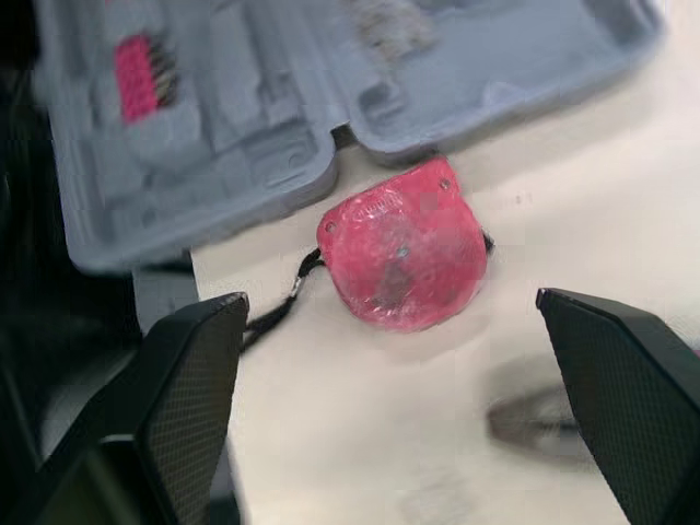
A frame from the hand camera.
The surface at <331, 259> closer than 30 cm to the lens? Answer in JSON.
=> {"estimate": true}
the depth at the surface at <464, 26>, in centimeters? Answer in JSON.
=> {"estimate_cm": 19.6}
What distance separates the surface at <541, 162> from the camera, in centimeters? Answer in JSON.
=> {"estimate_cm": 18.0}
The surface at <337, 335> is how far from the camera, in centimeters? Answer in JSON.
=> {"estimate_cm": 18.1}
